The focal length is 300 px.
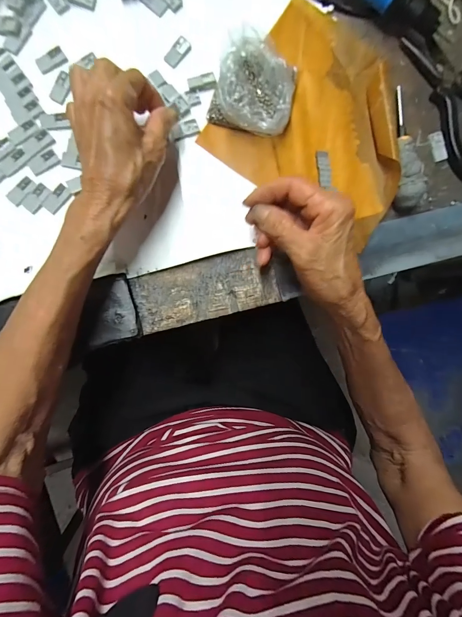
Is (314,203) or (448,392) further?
(448,392)

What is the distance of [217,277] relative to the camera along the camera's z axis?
11.53 inches

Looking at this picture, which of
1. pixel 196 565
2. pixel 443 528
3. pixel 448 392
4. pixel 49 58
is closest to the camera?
pixel 196 565

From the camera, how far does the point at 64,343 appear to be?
0.743 feet

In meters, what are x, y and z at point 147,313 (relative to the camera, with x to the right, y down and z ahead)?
(-0.081, 0.005, 0.285)

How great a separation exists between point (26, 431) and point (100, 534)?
92 millimetres

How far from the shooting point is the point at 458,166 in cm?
31.3

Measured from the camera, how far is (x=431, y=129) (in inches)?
12.38

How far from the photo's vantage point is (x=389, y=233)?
0.997 feet

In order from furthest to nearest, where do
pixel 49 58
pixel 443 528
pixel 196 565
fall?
1. pixel 49 58
2. pixel 443 528
3. pixel 196 565

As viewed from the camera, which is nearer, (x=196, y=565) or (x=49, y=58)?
(x=196, y=565)

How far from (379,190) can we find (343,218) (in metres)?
0.127

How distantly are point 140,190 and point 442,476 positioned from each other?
0.351m

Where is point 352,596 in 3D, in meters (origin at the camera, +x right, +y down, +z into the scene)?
(0.070, 0.165, 0.170)

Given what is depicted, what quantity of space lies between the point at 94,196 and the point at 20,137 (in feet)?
0.453

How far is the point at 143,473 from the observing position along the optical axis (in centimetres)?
27.0

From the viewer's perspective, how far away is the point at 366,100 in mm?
305

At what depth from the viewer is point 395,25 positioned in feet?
0.990

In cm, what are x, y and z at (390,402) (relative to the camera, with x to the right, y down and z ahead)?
(15.1, 8.9, 27.9)

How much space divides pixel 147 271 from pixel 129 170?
3.74 inches

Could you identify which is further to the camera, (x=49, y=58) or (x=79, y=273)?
(x=49, y=58)

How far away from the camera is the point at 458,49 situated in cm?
32.1

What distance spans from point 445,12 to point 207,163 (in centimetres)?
30.9
